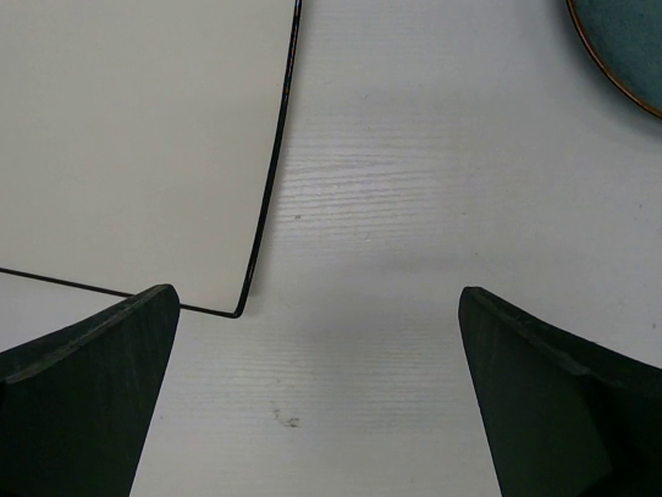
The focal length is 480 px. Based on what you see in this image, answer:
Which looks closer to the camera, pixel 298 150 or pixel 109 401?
pixel 109 401

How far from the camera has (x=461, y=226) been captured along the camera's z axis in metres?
0.294

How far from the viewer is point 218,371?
11.99 inches

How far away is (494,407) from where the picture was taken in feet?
0.388

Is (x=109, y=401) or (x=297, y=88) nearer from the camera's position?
(x=109, y=401)

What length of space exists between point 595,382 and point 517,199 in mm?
237

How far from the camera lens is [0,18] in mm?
302

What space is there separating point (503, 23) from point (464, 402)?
0.236 meters

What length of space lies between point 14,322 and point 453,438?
0.958ft

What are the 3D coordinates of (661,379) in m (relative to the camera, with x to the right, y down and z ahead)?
(0.053, 0.021, 0.075)

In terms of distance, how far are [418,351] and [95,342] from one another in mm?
228

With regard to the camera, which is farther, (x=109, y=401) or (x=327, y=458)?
(x=327, y=458)

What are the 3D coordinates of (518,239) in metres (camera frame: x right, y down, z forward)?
(0.116, -0.005, 0.293)

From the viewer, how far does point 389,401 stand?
0.300 m

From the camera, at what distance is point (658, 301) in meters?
0.289

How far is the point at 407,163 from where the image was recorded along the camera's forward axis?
0.295 meters

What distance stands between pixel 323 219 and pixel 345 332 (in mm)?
72

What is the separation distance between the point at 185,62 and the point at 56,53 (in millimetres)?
84

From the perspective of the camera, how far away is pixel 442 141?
0.293 m

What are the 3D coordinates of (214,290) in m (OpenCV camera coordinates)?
(-0.074, 0.026, 0.303)

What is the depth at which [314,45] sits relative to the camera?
29.6cm
